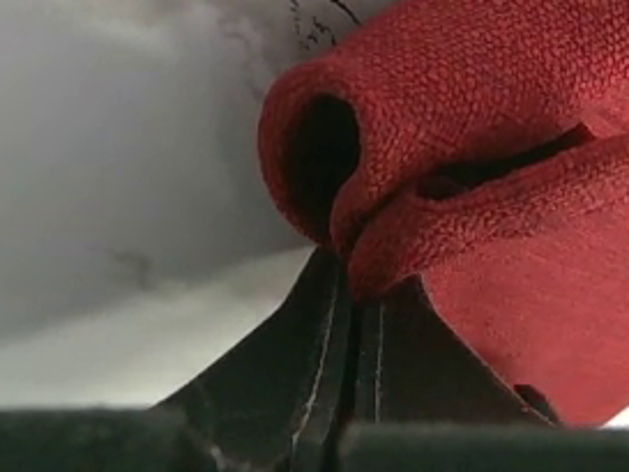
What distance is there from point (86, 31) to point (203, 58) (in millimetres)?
16

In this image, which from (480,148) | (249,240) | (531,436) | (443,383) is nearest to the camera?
(531,436)

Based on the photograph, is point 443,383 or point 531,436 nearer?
point 531,436

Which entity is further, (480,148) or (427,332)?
(480,148)

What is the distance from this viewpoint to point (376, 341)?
97 millimetres

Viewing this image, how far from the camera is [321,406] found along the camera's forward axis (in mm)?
82

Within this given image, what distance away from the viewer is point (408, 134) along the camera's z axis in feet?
0.369

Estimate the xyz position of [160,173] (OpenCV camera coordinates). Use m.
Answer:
(-0.021, -0.009, 0.125)

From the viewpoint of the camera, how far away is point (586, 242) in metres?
0.193

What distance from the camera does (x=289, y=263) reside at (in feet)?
0.519

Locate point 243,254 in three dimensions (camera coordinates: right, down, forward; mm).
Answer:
(-11, 3, 149)

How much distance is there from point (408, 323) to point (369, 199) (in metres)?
0.022

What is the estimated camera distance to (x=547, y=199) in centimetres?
11.9

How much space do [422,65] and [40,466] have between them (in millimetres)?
86

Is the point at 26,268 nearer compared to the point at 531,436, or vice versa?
the point at 531,436

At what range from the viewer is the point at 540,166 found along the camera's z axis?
0.401 feet

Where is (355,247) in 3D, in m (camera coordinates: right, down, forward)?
(0.006, 0.001, 0.123)

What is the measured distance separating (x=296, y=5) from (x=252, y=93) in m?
0.014

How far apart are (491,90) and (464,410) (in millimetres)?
50

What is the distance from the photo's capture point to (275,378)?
0.088 meters

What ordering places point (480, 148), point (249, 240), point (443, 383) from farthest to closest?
point (249, 240), point (480, 148), point (443, 383)

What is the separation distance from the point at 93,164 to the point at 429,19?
0.154 feet

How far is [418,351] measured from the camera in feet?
0.308
